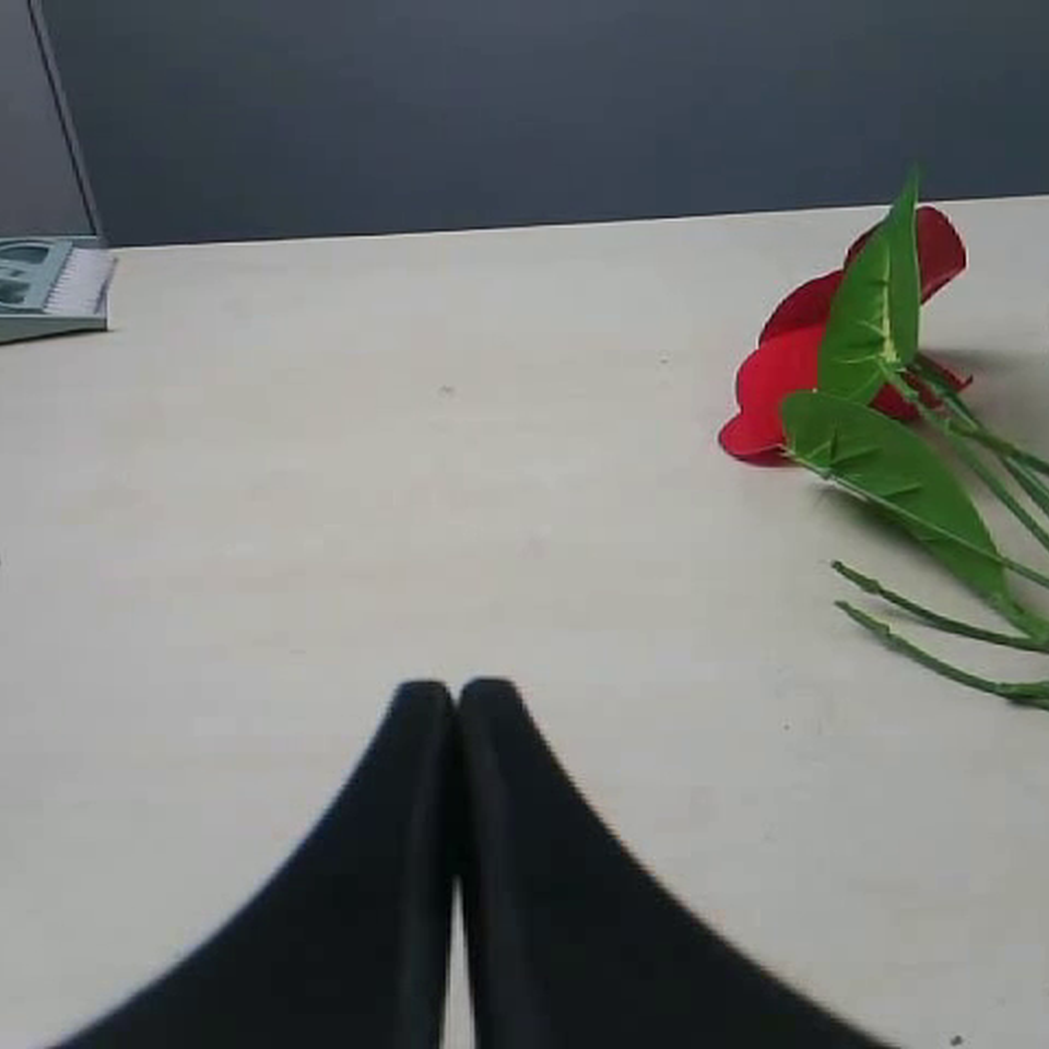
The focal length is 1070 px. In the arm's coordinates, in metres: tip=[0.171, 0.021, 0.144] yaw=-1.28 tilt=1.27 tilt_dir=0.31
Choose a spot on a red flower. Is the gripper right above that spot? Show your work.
Red flower: at (783, 366)
Spot straight below the gripper: below the picture
Error right in the picture: about 0.130 m
Error up in the picture: about 0.301 m
Picture right, in the arm's axes = (cos(yaw), sin(yaw)) = (cos(-1.28), sin(-1.28)) = (0.287, -0.958)
Picture up, in the arm's axes = (-sin(yaw), cos(yaw)) = (0.958, 0.287)
Move = error right * picture right + error up * picture up = 0.130 * (0.287, -0.958) + 0.301 * (0.958, 0.287) = (0.326, -0.038) m
New position = tip + move = (0.171, 0.021) + (0.326, -0.038) = (0.497, -0.017) m
Distance to move = sqrt(0.326^2 + (-0.038)^2) = 0.328 m
Lined up (within 0.02 m)? 0.328 >= 0.02, so no
